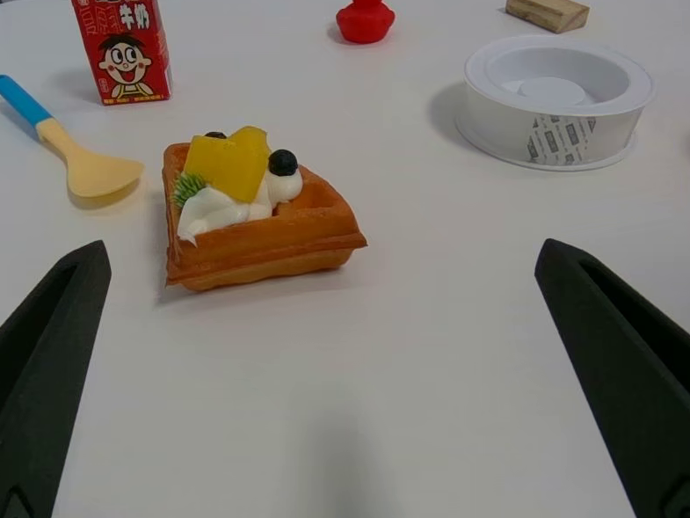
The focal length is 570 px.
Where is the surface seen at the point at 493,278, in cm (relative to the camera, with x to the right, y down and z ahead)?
(6.5, 0.9, 25.8)

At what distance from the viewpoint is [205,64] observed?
0.439 meters

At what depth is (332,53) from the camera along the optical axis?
45.3 cm

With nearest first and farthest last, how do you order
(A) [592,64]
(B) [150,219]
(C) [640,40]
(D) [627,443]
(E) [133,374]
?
1. (D) [627,443]
2. (E) [133,374]
3. (B) [150,219]
4. (A) [592,64]
5. (C) [640,40]

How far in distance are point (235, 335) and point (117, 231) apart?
3.90 inches

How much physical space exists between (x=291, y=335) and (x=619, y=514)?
5.00 inches

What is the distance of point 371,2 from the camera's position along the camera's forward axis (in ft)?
1.480

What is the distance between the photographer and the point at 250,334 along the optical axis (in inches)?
9.08

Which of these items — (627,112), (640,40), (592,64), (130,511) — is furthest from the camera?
(640,40)

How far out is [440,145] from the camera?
346mm

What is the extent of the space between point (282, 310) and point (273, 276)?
0.84 inches

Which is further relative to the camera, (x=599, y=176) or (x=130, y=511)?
(x=599, y=176)

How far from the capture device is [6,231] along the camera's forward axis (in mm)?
280

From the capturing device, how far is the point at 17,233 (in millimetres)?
279

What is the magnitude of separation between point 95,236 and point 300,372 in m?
0.138

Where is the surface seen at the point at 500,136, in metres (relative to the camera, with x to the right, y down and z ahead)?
(0.085, -0.068, 0.329)

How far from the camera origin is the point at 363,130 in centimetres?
35.9

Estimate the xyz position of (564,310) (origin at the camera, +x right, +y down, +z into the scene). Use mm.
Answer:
(41, 10, 112)

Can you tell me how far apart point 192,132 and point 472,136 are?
0.567 feet

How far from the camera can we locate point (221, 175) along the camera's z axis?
235 mm

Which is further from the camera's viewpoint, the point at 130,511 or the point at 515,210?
the point at 515,210

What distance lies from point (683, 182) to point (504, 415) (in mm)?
190

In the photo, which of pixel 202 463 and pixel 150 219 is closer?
pixel 202 463
